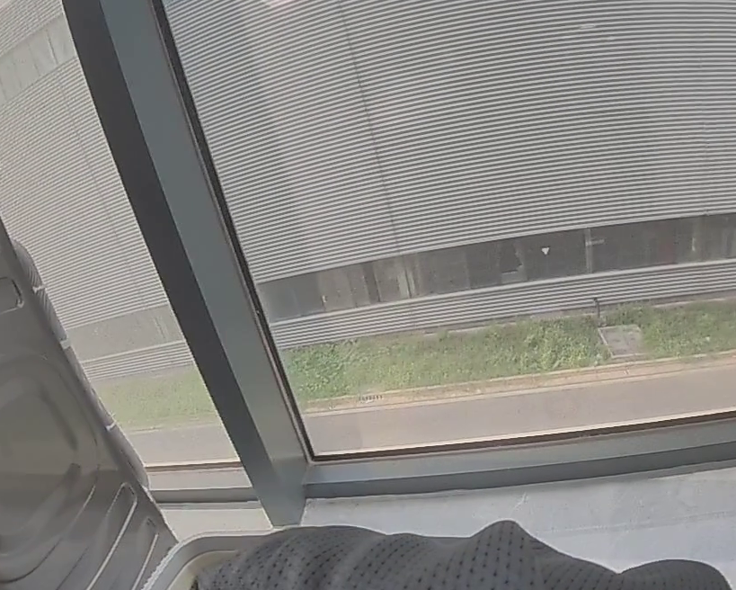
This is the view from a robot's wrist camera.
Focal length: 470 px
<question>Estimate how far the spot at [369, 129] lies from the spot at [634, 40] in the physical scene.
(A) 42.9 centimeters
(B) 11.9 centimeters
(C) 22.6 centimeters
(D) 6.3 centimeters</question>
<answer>A</answer>
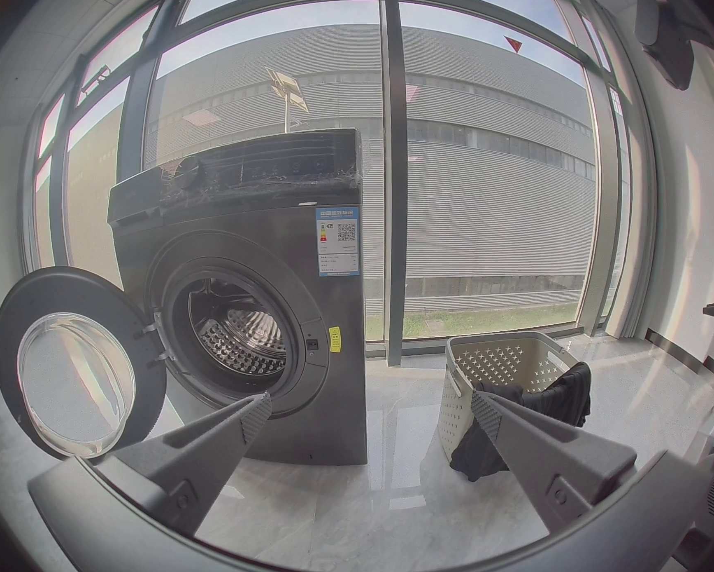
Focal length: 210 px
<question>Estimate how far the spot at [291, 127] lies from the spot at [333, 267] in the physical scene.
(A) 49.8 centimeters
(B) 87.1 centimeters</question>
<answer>B</answer>
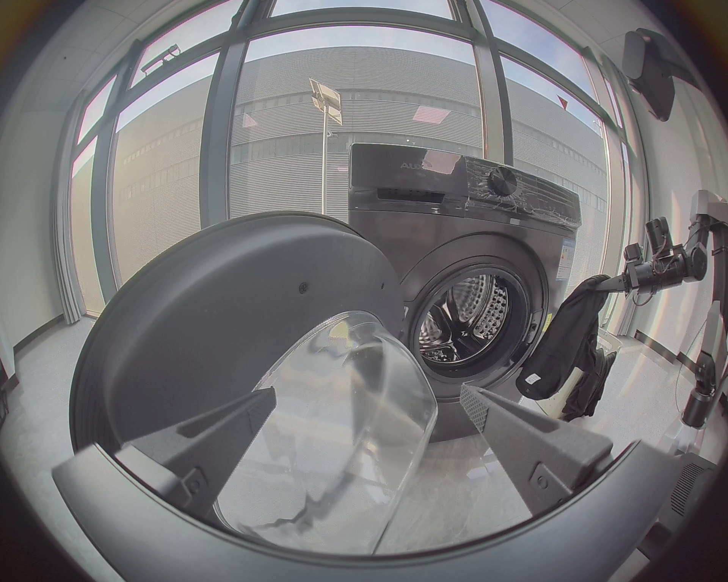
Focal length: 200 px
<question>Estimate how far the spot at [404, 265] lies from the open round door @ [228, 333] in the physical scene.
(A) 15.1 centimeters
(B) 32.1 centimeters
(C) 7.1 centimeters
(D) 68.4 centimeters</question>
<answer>B</answer>
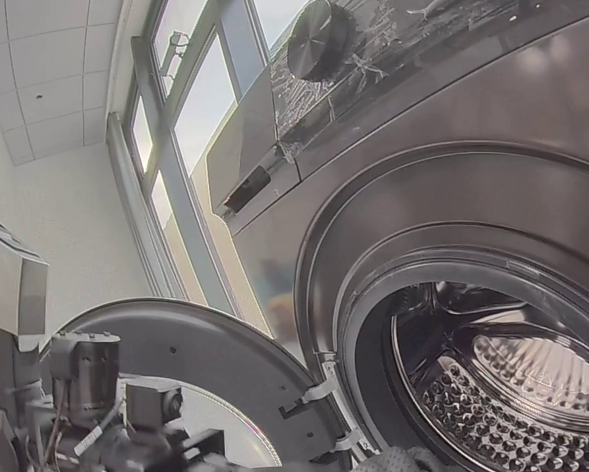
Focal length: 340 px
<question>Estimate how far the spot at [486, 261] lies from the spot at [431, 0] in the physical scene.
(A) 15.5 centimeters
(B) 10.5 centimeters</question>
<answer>A</answer>
